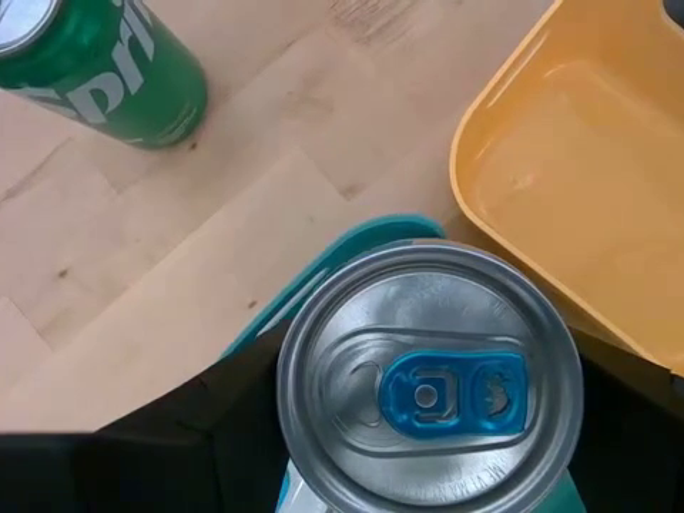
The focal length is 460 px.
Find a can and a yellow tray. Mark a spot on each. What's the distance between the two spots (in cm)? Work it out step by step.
Can: pixel (429, 391), depth ≈ 7.9 cm
Yellow tray: pixel (637, 173), depth ≈ 27.4 cm
Gap in the image plane ≈ 16.5 cm
Depth gap = 27.4 - 7.9 = 19.5 cm
Distance = √(gap in the image plane² + depth gap²) = √(16.5² + 19.5²) = 25.5 cm
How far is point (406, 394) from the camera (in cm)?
7.9
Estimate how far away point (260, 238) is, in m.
0.281
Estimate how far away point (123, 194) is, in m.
0.282
